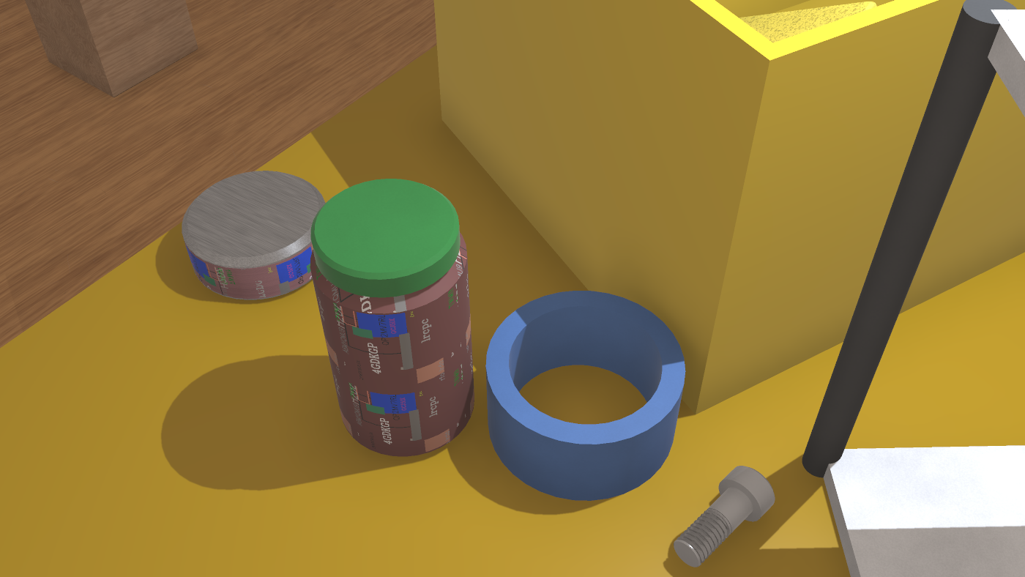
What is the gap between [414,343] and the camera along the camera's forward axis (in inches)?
17.74

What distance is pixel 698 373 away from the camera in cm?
51.5

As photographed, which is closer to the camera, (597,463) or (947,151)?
(947,151)

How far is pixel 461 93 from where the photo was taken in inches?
26.18

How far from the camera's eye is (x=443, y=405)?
19.38 inches

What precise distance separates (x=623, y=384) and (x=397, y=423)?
0.432ft

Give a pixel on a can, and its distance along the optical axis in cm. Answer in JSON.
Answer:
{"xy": [252, 234], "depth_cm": 58.3}

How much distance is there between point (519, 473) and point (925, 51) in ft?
0.89

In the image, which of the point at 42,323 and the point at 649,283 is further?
the point at 42,323

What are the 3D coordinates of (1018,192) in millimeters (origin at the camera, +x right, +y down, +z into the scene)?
(283, -53, 561)

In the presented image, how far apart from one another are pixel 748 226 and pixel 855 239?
0.09m

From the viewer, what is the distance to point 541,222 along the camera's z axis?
2.051 feet

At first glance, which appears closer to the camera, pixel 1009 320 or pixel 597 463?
pixel 597 463

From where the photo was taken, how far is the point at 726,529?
1.540ft

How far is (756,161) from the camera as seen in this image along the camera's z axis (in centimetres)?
41.4

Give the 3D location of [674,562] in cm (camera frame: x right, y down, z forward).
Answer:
(7.7, 13.0, 47.5)

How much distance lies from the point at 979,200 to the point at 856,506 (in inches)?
7.29

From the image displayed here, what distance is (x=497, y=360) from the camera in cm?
49.9
